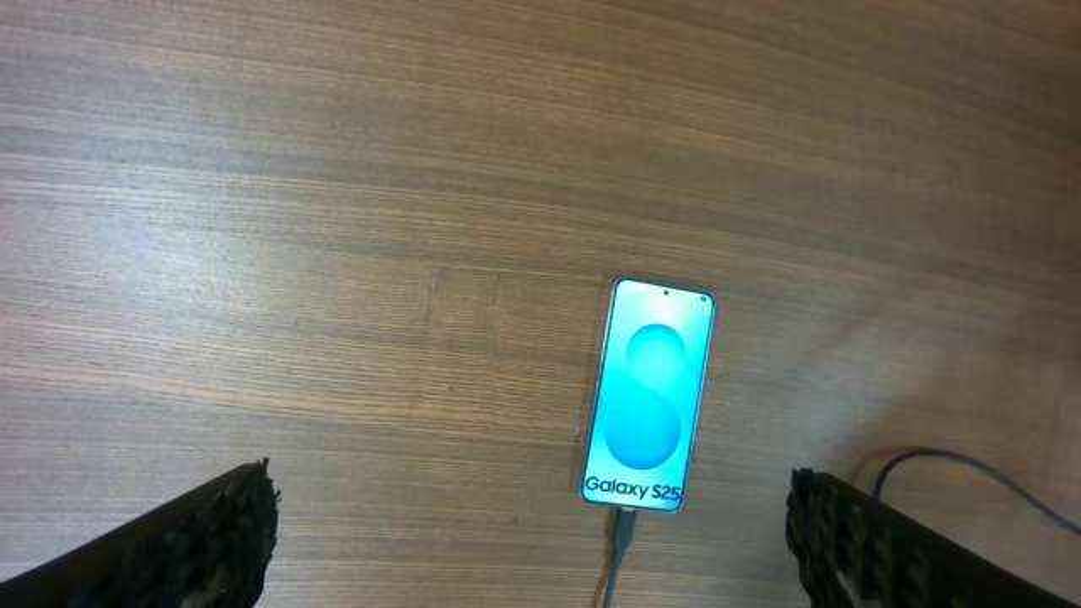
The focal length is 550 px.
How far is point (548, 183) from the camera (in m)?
0.354
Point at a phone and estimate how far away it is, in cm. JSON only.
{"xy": [651, 377], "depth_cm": 35.5}
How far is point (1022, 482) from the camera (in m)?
0.415
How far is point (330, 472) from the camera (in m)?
0.329
